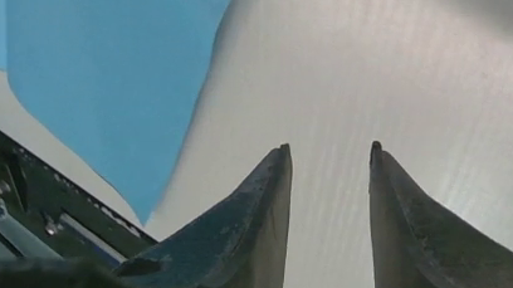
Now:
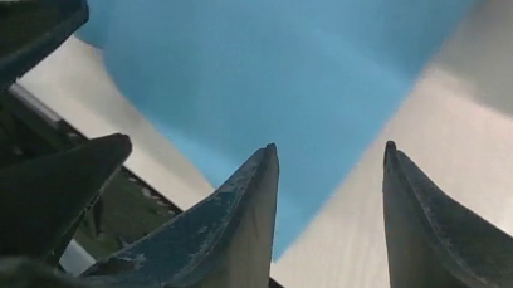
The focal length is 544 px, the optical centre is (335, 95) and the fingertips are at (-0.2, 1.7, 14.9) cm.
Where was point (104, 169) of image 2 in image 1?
[25, 160]
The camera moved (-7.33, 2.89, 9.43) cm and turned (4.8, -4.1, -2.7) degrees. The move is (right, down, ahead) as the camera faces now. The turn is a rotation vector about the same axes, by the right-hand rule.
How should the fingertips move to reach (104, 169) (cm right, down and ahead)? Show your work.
In image 1: (25, 160)
Lens distortion: too large to triangulate
Depth by eye ~ 27.6 cm
Right of the camera = (x - centre x) * depth / focal length = (104 - 335) * 27.6 / 544 = -11.7 cm
Down from the camera = (y - centre y) * depth / focal length = (169 - 95) * 27.6 / 544 = 3.8 cm
From the fingertips = (right, down, depth) - fingertips = (-11.7, 3.8, 27.6) - (-0.2, 1.7, 14.9) = (-11.5, 2.1, 12.7) cm
If I closed now, would that point be between the fingertips? no
